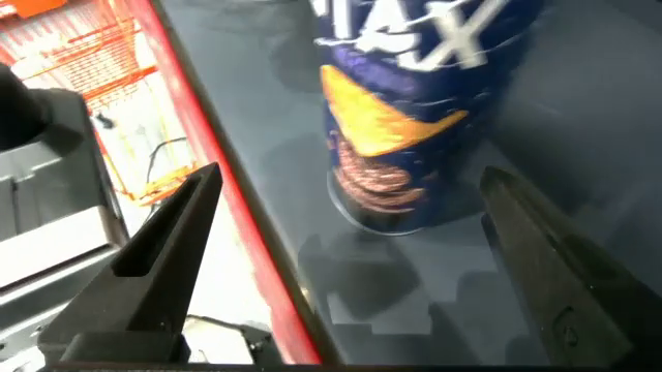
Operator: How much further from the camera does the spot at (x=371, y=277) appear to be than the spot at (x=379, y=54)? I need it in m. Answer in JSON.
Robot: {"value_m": 0.096}
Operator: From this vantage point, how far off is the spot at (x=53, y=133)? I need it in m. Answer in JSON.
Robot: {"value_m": 0.406}
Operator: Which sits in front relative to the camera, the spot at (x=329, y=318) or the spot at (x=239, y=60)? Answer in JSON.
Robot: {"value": "spot at (x=329, y=318)"}
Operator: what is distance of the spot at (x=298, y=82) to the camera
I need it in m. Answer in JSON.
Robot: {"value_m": 0.262}
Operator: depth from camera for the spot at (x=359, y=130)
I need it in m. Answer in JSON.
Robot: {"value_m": 0.112}
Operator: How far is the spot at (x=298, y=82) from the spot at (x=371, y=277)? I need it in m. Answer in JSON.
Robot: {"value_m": 0.159}
